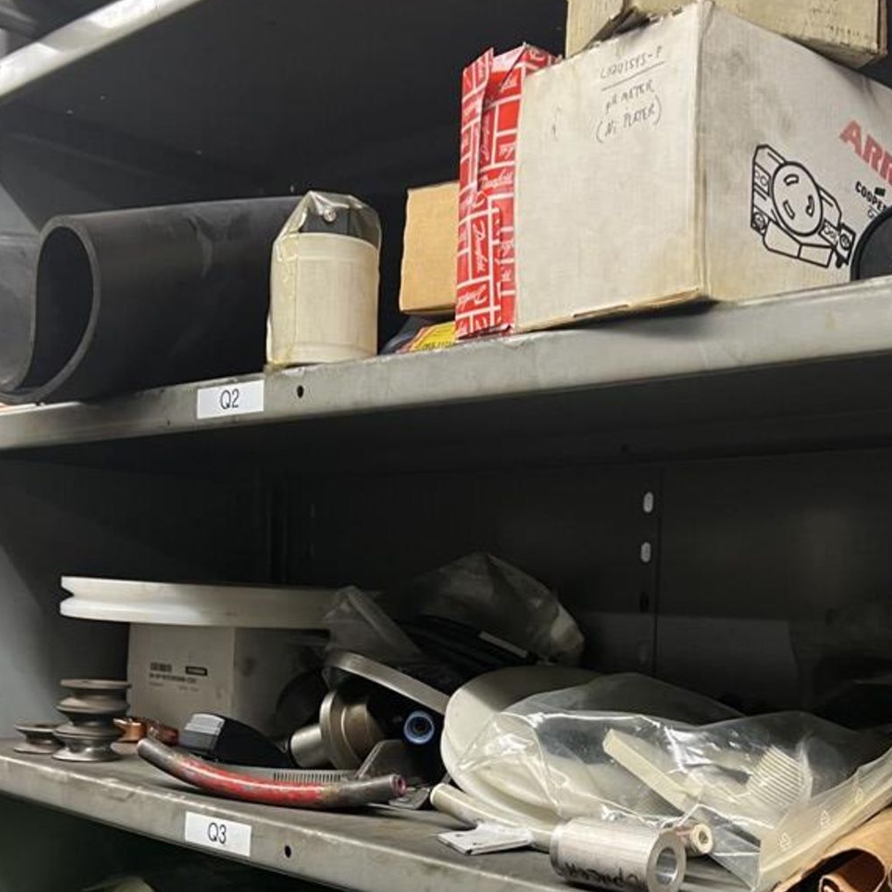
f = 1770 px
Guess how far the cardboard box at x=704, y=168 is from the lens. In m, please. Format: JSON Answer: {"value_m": 1.200}
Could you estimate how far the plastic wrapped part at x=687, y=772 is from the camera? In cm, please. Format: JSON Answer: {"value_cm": 141.3}
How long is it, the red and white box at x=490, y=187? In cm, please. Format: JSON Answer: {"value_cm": 22.1}
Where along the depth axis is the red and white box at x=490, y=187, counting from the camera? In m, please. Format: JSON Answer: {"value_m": 1.361}
